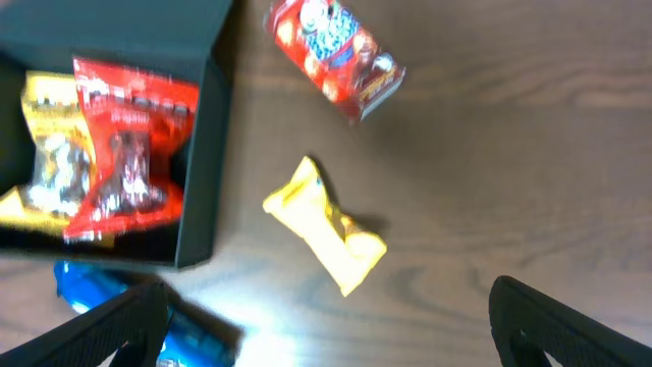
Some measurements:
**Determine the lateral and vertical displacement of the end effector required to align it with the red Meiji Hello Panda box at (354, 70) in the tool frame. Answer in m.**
right: 0.028 m, up: 0.036 m

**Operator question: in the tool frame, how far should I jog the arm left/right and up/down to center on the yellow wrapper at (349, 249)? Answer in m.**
right: 0.023 m, down: 0.109 m

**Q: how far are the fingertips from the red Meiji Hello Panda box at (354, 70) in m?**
0.272 m

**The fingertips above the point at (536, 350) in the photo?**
yes

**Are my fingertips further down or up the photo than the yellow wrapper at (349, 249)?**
down

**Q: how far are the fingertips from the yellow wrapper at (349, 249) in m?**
0.209 m

